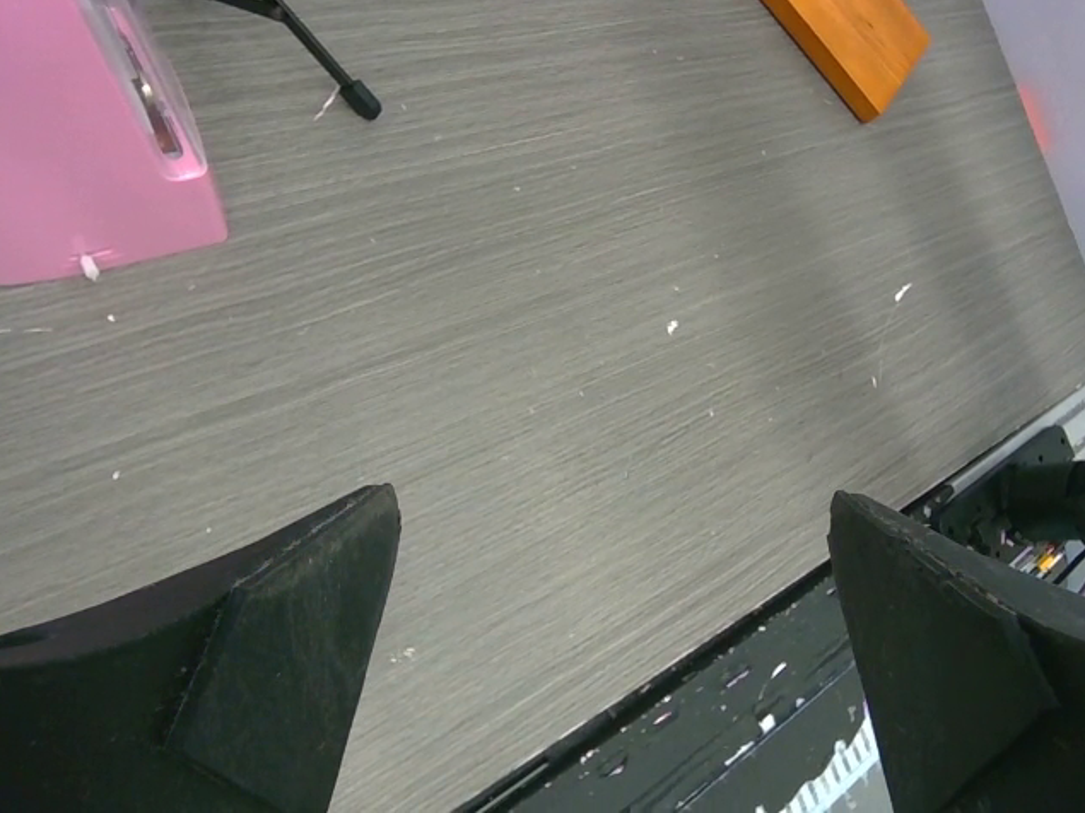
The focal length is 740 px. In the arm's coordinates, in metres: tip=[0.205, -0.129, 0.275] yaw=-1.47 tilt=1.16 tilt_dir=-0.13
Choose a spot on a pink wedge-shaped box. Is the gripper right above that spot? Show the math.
Pink wedge-shaped box: at (57, 181)
Spot straight below the gripper: (376, 546)
Gap right in the picture: about -0.139 m
Gap up in the picture: about 0.128 m
Picture right, in the arm's axes = (cos(yaw), sin(yaw)) = (cos(-1.47), sin(-1.47)) = (0.101, -0.995)
Picture up, in the arm's axes = (-sin(yaw), cos(yaw)) = (0.995, 0.101)
Move = gap right * picture right + gap up * picture up = -0.139 * (0.101, -0.995) + 0.128 * (0.995, 0.101) = (0.113, 0.151) m
Goal = tip + move = (0.205, -0.129) + (0.113, 0.151) = (0.318, 0.022) m
Distance to move = sqrt(0.113^2 + 0.151^2) = 0.189 m
Lined up (within 0.02 m)? 0.189 >= 0.02, so no
